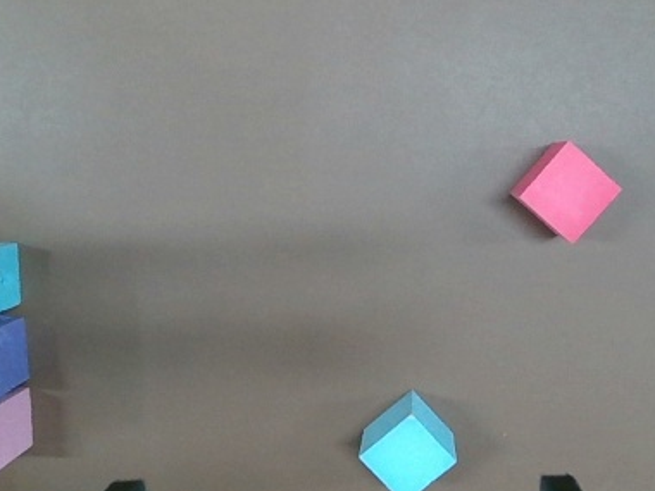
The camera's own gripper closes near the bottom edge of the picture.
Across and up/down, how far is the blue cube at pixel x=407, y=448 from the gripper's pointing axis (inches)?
right 1.2, down 6.3
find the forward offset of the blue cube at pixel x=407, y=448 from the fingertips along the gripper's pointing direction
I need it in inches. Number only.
15.2
